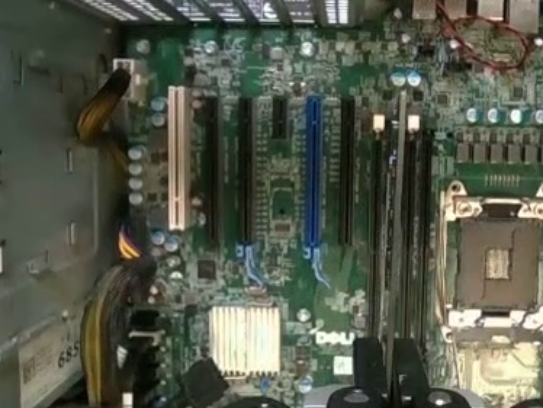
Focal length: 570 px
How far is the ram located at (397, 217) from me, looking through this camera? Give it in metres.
0.346 metres
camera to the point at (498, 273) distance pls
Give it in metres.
0.344 metres
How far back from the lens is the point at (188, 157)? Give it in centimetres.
35.8 centimetres
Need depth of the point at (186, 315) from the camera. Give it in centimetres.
37.4 centimetres
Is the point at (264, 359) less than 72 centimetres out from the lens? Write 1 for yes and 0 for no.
1
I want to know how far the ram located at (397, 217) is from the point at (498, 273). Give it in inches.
2.9 inches
